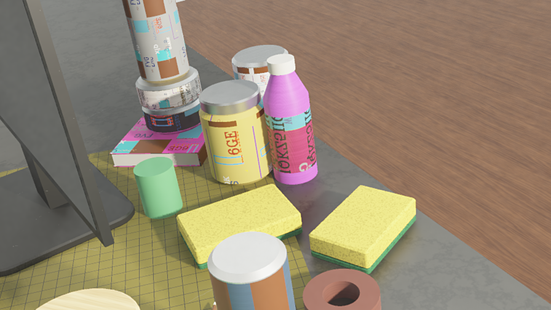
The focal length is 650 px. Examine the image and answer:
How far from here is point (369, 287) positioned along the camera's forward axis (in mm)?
552

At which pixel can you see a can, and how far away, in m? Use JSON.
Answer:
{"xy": [170, 92], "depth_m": 0.840}

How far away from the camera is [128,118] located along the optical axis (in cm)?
99.1

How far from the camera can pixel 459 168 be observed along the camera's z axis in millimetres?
2433

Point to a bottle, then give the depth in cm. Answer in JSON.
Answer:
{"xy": [289, 123], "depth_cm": 71.7}

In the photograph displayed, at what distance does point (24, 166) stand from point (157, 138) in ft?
0.63

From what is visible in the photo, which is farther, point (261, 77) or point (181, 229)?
point (261, 77)

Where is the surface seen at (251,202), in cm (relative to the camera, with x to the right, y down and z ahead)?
(-2.6, 5.0, 68.6)

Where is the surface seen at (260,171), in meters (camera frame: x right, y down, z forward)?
(-0.018, 0.019, 0.761)

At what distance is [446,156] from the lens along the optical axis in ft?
8.27

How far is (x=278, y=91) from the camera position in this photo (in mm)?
707

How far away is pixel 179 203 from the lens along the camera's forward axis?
0.74 m

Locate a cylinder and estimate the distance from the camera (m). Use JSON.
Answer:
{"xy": [158, 187], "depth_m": 0.709}

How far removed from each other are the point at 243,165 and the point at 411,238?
0.22 metres

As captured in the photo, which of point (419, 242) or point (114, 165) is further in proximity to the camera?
point (114, 165)

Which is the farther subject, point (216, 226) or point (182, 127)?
point (182, 127)

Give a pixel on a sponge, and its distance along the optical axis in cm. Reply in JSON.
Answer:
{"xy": [363, 229], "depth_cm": 61.5}

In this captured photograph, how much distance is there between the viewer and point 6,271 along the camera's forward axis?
66.6 cm

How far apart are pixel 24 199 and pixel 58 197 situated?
0.193 feet

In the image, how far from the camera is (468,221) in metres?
2.14

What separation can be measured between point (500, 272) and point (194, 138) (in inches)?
17.02
